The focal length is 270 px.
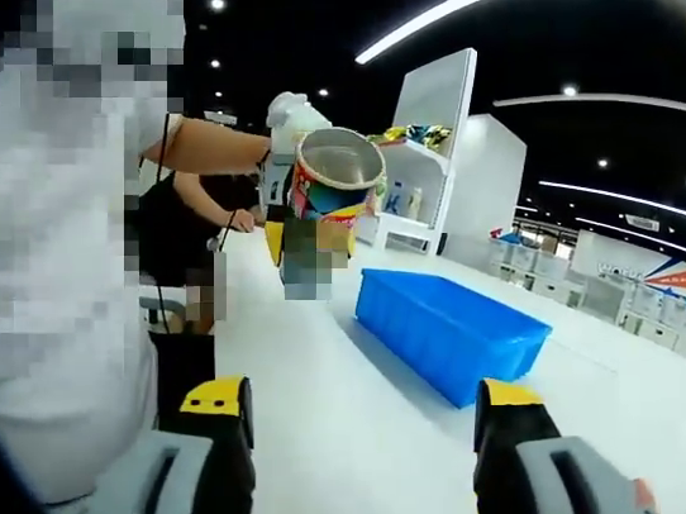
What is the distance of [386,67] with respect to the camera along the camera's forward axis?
2.676 meters

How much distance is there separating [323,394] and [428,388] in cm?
10.7

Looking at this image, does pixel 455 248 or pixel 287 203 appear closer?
pixel 287 203

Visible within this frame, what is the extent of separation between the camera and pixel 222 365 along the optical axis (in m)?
0.207

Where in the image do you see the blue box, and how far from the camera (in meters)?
(451, 333), 0.222 meters

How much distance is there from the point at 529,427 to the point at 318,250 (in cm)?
20.1

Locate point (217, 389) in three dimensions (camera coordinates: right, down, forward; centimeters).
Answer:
(-4.9, 5.0, 8.4)

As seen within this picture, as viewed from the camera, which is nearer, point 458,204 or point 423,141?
point 423,141

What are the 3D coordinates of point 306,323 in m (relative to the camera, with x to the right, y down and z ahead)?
(-0.047, 0.085, 0.334)

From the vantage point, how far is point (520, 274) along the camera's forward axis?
2201mm

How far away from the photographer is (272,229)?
0.931ft

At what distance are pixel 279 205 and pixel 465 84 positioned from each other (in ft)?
4.767

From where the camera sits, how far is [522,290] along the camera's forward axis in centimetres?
91.9

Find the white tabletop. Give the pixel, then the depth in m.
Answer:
(368,456), 0.143 m

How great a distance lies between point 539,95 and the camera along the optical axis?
1.884 m

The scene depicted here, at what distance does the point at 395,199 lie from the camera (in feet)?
4.963

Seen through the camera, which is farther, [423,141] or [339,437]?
[423,141]

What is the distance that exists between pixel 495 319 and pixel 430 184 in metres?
1.132

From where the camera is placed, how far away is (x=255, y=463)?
118mm
